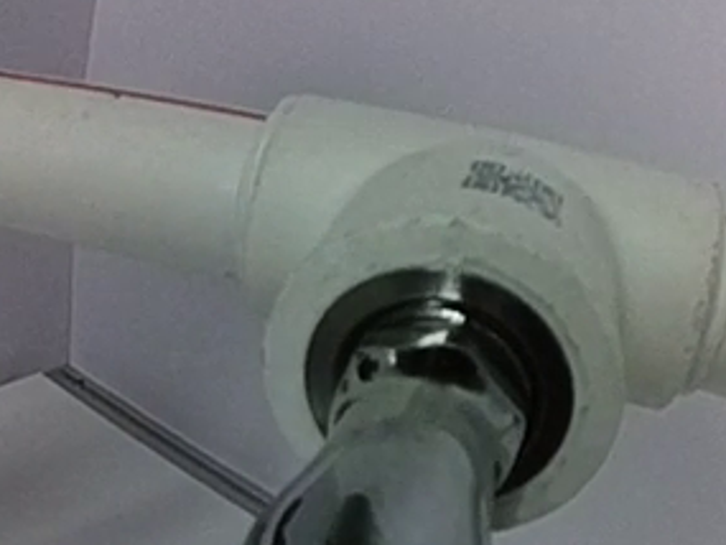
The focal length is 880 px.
more remote of the spot at column 508, row 174 and the spot at column 385, row 98	The spot at column 385, row 98.
the spot at column 434, row 47 / the spot at column 561, row 105 distance	10 cm.
estimated depth of the spot at column 436, row 90	56 cm.
